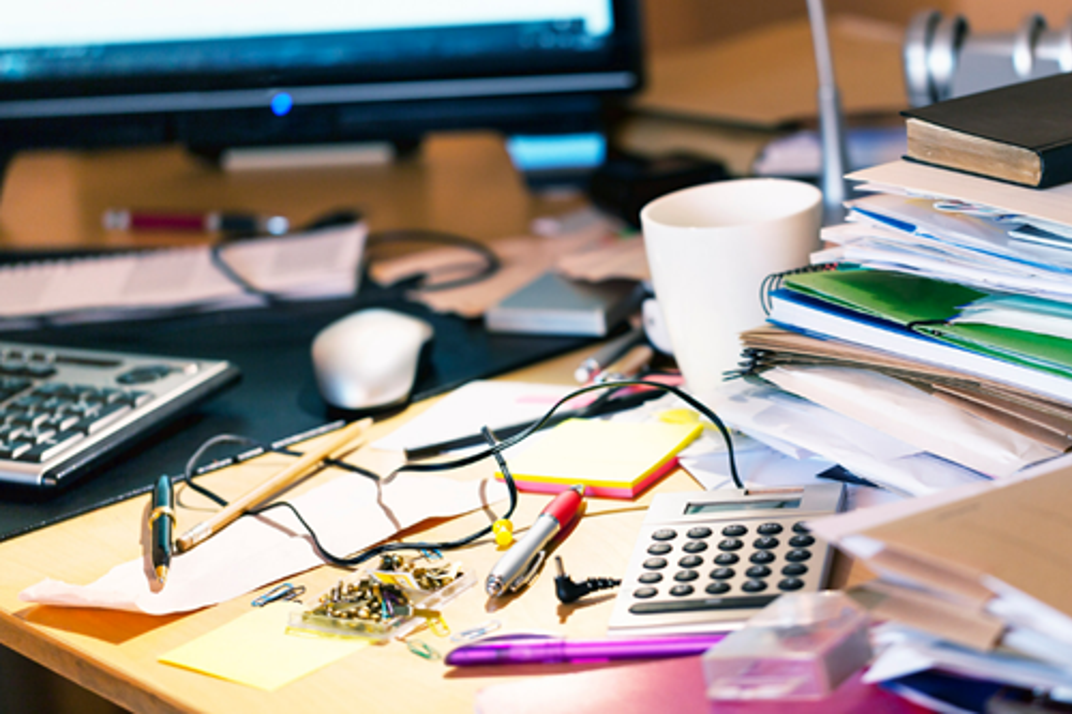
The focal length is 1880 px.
Query: In this image, is the purple pen at x=579, y=650 narrower than 0.8 inches?
Result: Yep
Query: Need the purple pen at x=579, y=650's length. No need to be exact.
Result: About 5 inches
Query: Say how far the calculator at x=723, y=556 is from the purple pen at x=579, y=650. No need to be exact.
Result: About 4 inches
